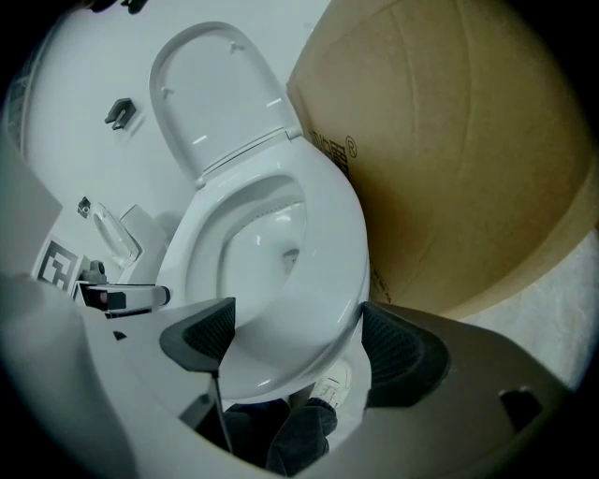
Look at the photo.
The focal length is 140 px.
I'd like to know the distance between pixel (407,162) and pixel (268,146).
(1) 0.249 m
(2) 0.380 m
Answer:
2
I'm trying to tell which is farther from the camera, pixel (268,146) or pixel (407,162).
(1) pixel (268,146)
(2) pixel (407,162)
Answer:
1
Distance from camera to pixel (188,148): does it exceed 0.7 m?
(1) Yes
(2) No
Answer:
2
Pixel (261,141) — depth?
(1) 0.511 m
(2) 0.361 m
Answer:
2
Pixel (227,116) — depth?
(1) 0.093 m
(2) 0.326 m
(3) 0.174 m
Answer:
2
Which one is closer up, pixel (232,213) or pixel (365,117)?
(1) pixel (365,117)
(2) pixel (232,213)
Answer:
1
